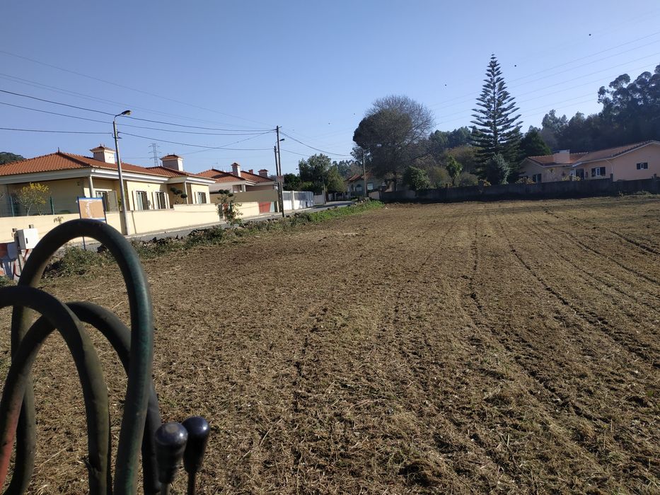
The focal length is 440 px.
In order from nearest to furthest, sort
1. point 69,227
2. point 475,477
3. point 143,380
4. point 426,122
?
point 143,380 < point 69,227 < point 475,477 < point 426,122

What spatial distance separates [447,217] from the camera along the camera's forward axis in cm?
2481

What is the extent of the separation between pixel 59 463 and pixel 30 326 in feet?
5.83

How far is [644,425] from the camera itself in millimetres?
3068

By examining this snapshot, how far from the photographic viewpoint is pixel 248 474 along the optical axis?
9.01 ft

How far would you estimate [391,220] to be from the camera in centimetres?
2542

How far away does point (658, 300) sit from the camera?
235 inches

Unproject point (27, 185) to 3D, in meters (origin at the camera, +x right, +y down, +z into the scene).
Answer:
(-17.24, -3.52, 25.20)

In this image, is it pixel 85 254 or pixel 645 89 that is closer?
pixel 85 254

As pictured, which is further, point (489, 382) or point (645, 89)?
point (645, 89)

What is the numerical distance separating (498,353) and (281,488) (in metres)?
2.71

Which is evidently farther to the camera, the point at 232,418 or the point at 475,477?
the point at 232,418

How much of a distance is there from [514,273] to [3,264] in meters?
11.3

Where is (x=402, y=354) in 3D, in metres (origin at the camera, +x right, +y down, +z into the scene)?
(0.74, 1.10, 4.55)

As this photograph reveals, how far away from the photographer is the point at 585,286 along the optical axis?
7.00m

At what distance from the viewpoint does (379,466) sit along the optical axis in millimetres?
2789

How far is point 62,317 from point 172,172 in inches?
1519

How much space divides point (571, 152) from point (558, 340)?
7967 centimetres

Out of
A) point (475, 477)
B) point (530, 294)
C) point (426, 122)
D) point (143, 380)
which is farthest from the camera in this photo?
point (426, 122)

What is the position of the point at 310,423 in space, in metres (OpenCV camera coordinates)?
(-0.14, 1.32, 3.33)

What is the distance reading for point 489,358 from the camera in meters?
4.32

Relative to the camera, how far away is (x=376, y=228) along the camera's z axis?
2020 centimetres

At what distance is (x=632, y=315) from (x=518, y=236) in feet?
30.0
